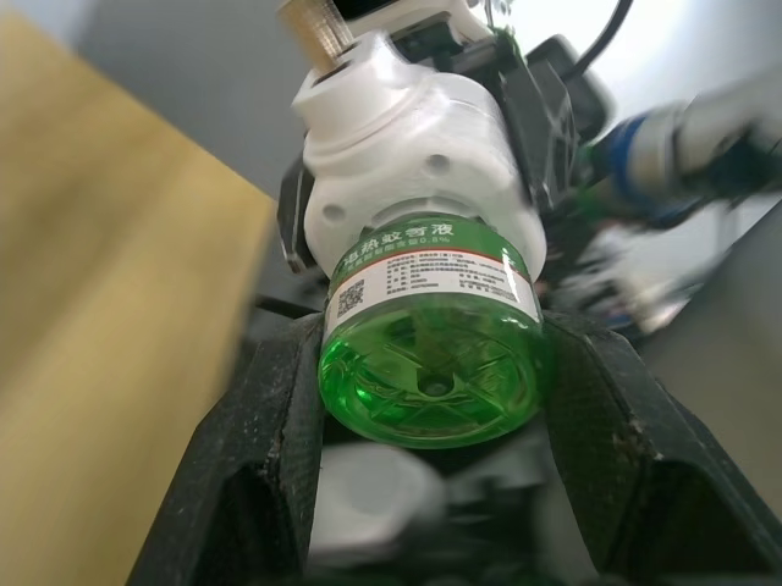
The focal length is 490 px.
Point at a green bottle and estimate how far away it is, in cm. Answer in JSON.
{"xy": [430, 354], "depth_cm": 8.3}
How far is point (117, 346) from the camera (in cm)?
29.6
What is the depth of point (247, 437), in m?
0.06
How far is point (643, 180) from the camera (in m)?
0.30
